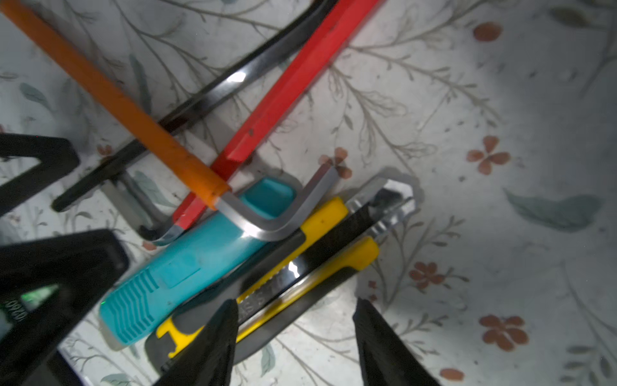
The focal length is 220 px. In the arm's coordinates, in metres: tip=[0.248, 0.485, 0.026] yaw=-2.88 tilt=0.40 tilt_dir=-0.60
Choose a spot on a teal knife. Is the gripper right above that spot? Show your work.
Teal knife: pixel (186, 267)
Going straight down, the gripper lands at: (295, 310)
Gap right in the picture ~ -0.056 m
Gap up in the picture ~ 0.011 m
Picture right, in the arm's axes = (cos(yaw), sin(yaw)) = (cos(-2.88), sin(-2.88)) = (-0.966, -0.259)
Picture up, in the arm's axes = (-sin(yaw), cos(yaw)) = (0.259, -0.966)
Move = gap right * picture right + gap up * picture up = -0.056 * (-0.966, -0.259) + 0.011 * (0.259, -0.966) = (0.057, 0.004) m
Target = tip + move = (0.248, 0.485) + (0.057, 0.004) = (0.305, 0.489) m
Distance to move = sqrt(0.057**2 + 0.004**2) = 0.057 m
Lined up (within 0.02 m)? 0.057 >= 0.02, so no
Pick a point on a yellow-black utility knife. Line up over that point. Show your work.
Yellow-black utility knife: pixel (321, 247)
Going straight down, the gripper lands at: (295, 310)
Gap right in the picture ~ 0.010 m
Gap up in the picture ~ 0.027 m
Picture right, in the arm's axes = (cos(yaw), sin(yaw)) = (cos(-2.88), sin(-2.88)) = (-0.966, -0.259)
Picture up, in the arm's axes = (-sin(yaw), cos(yaw)) = (0.259, -0.966)
Move = gap right * picture right + gap up * picture up = 0.010 * (-0.966, -0.259) + 0.027 * (0.259, -0.966) = (-0.003, -0.029) m
Target = tip + move = (0.248, 0.485) + (-0.003, -0.029) = (0.245, 0.456) m
Distance to move = sqrt((-0.003)**2 + (-0.029)**2) = 0.029 m
Lined up before moving (within 0.02 m)? 0.029 >= 0.02, so no
